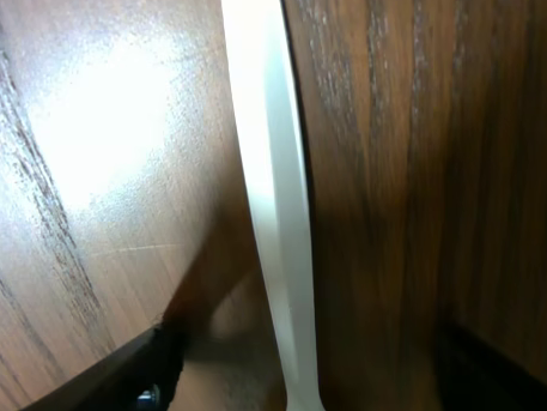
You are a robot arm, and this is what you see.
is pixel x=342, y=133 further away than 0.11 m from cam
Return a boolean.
False

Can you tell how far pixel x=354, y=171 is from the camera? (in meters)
0.076

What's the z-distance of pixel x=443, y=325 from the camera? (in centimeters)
8.8

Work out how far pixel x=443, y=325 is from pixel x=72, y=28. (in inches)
3.8

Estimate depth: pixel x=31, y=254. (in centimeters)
9.0

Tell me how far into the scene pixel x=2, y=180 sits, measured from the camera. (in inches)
3.3

